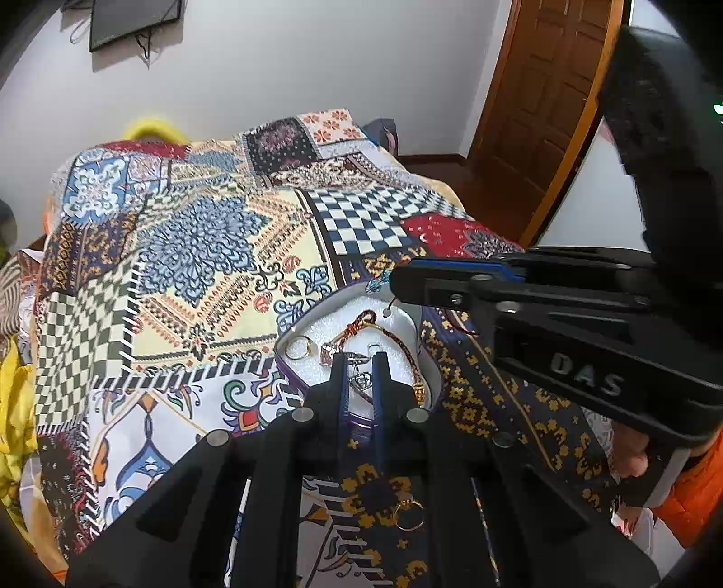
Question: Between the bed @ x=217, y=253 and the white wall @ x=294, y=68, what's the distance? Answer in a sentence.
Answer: The Euclidean distance from the bed @ x=217, y=253 to the white wall @ x=294, y=68 measures 121cm.

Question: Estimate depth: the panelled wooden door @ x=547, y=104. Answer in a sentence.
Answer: Judging by eye, the panelled wooden door @ x=547, y=104 is 110cm from the camera.

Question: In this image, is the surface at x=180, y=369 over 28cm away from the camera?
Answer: No.

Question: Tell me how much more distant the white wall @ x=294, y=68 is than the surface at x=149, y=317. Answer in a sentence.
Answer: Measured from the camera, the white wall @ x=294, y=68 sits behind the surface at x=149, y=317 by 75cm.

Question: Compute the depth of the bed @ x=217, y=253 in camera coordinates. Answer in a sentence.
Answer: In this image, the depth of the bed @ x=217, y=253 is roughly 21cm.

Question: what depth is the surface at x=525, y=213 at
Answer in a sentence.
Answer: The distance between the camera and the surface at x=525, y=213 comes out to 153cm.

